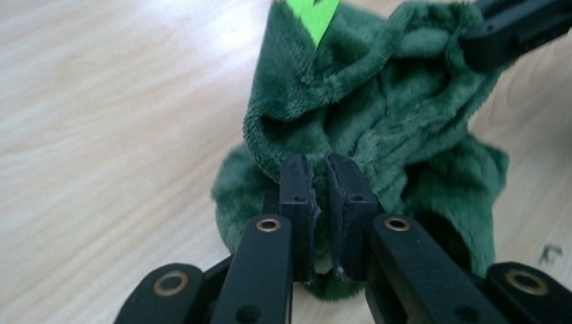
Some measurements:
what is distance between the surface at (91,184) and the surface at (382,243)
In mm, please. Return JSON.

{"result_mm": 205}

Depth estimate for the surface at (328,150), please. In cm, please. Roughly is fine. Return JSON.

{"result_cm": 12}

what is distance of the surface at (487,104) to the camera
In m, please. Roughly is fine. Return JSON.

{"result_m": 0.23}

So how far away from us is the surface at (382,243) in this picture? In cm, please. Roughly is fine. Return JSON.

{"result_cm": 7}

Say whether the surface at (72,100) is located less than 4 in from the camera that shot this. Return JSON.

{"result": false}

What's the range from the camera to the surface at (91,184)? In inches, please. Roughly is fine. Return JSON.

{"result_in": 8}

